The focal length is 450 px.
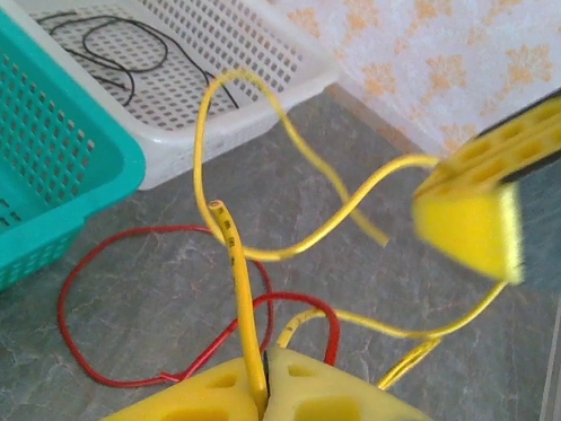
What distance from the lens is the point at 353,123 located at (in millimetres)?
609

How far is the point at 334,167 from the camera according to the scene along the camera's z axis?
0.528m

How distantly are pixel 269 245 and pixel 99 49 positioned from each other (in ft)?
0.955

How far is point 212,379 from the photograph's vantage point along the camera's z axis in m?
0.077

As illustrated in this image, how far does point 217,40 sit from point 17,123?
10.61 inches

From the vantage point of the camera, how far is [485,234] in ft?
0.452

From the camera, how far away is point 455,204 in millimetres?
142

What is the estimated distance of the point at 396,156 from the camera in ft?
1.969

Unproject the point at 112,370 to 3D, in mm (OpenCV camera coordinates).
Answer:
(-111, 106, 289)

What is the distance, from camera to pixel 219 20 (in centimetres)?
50.9

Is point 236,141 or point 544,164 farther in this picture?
point 236,141

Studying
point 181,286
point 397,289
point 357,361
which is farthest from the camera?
point 397,289

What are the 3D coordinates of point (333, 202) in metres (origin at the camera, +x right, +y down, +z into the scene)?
(0.057, -0.009, 0.487)

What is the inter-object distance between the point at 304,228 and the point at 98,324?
0.702 ft

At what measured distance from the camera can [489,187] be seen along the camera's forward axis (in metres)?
0.133

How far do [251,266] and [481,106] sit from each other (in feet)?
1.309

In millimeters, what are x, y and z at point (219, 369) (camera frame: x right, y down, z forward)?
(-11, 29, 81)

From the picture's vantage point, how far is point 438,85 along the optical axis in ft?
1.990

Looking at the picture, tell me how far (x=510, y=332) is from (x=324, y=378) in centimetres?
46.6

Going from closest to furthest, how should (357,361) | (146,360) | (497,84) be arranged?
(146,360), (357,361), (497,84)

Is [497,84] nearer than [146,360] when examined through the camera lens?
No

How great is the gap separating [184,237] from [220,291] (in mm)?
57

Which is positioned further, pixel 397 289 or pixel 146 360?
pixel 397 289
